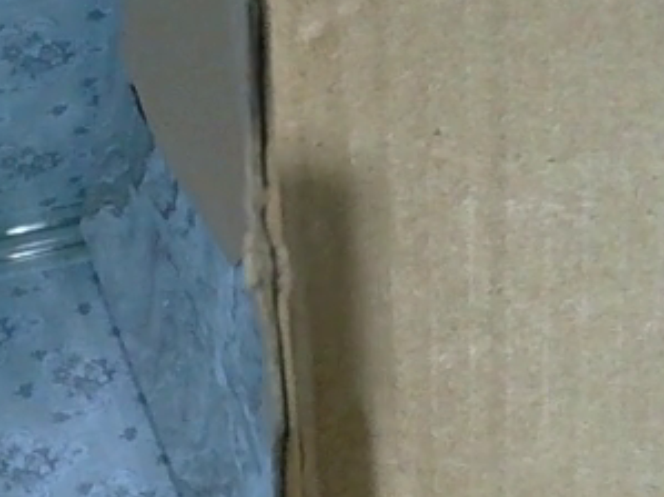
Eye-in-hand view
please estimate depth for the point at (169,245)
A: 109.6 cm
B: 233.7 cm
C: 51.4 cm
C
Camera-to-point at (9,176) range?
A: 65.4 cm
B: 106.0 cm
A
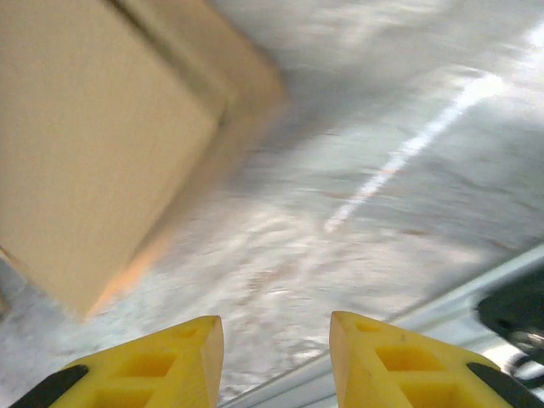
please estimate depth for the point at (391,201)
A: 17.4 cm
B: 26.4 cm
A
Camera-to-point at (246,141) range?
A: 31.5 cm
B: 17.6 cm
B
